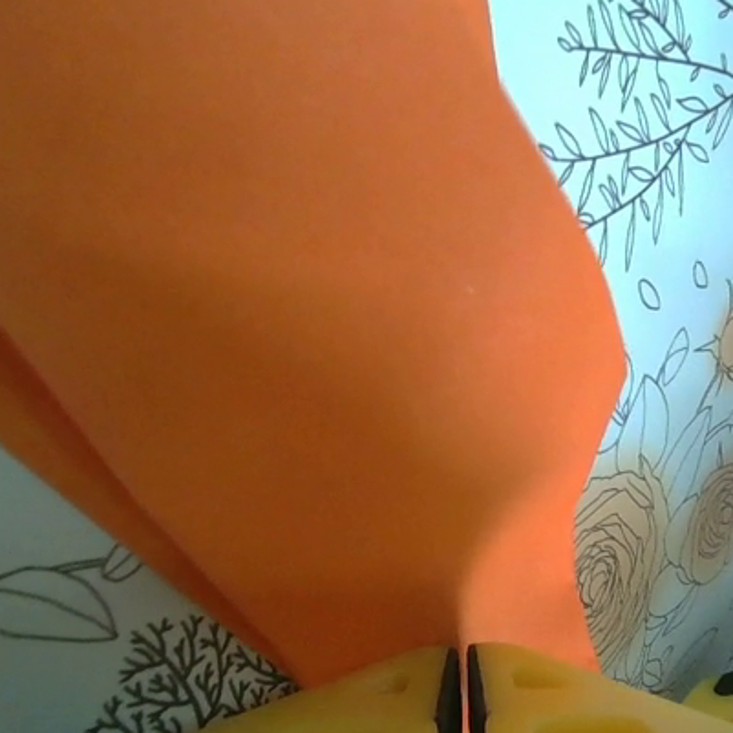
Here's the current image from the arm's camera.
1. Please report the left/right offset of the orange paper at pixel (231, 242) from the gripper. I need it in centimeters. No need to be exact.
2 centimeters to the left
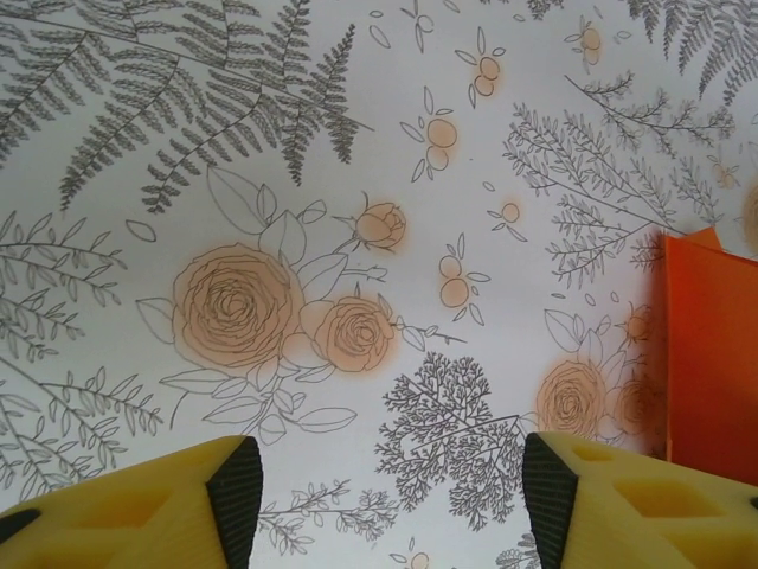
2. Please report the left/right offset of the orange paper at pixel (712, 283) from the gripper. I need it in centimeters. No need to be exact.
16 centimeters to the right
